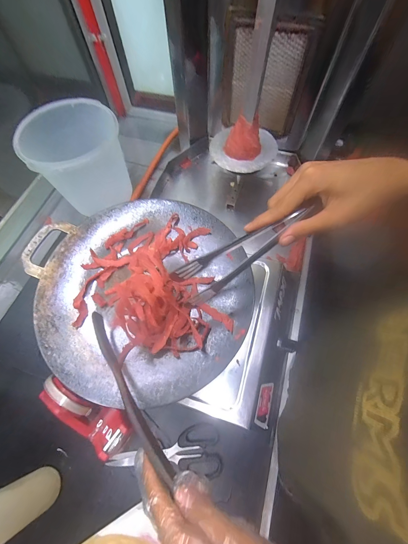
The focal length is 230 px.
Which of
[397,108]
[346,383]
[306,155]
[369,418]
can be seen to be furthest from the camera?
[306,155]

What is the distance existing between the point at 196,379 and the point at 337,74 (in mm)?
590

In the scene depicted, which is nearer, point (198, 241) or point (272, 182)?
point (198, 241)

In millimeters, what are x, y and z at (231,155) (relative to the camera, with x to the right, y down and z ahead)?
(58, -242, 487)

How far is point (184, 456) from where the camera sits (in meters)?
0.413

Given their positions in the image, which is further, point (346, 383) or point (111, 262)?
point (111, 262)

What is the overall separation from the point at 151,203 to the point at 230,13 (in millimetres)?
370

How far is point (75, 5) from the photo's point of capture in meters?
0.580

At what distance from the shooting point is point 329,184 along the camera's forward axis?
244 millimetres

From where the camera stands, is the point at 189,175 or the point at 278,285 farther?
the point at 189,175

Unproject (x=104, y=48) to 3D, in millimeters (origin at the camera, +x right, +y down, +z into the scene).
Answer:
(-283, -634, 662)

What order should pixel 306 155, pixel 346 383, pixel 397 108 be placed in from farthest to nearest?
pixel 306 155 > pixel 397 108 > pixel 346 383

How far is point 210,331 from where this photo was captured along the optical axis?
0.355 meters

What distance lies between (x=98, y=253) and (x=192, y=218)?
0.585 feet

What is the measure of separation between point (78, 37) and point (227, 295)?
2.759 ft

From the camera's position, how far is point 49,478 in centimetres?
38.5

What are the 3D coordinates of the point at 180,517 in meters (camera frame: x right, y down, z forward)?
(-0.019, 0.197, 0.188)

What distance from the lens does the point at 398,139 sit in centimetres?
59.9

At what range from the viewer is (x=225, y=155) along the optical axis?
496mm

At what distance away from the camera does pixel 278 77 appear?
45.8 cm

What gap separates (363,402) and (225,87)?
628mm

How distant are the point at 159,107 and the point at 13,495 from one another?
1.001 m

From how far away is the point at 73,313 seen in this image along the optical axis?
370mm
